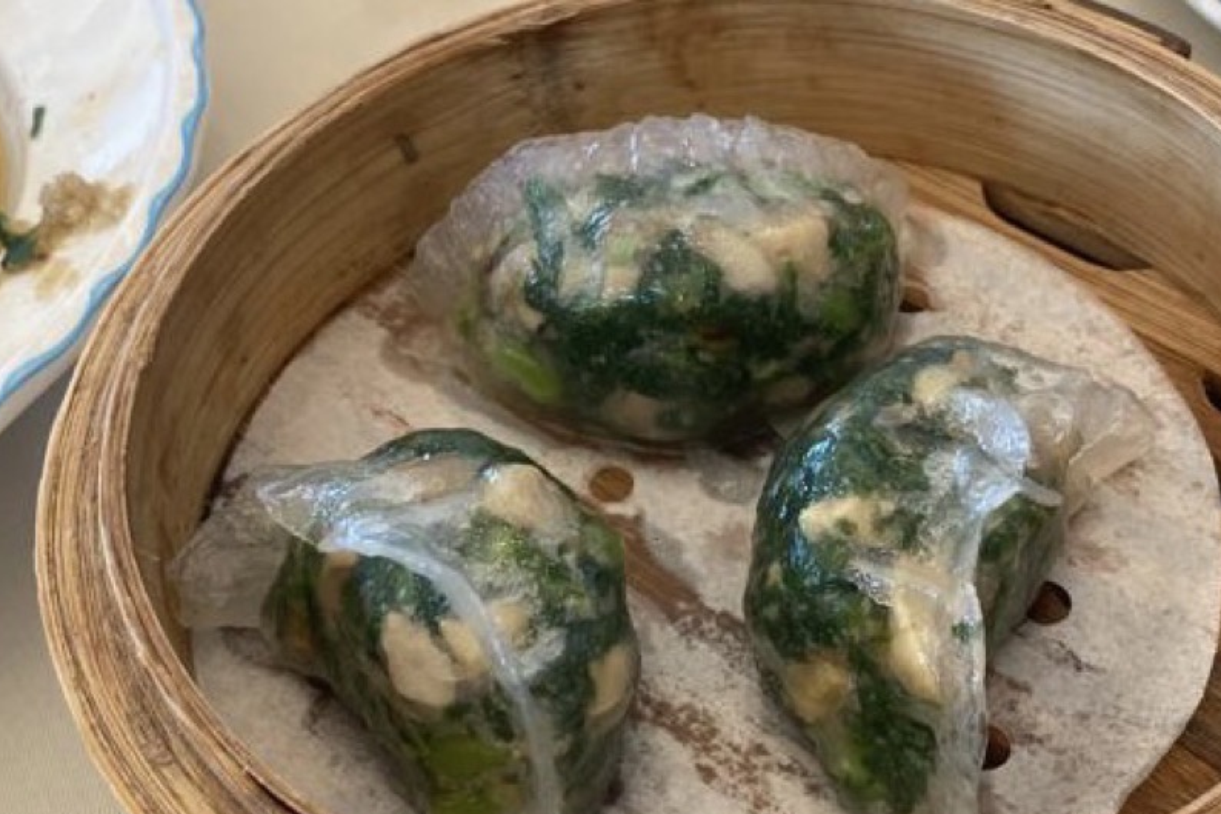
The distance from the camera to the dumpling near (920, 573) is twenty-six centimetres.
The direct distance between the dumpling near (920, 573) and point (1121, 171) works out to seven centimetres.
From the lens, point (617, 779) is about twenty-seven centimetres away.
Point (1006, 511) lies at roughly twenty-six centimetres from the camera.
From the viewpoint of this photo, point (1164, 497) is twenty-nine centimetres away.
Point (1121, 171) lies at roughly thirty centimetres from the camera.
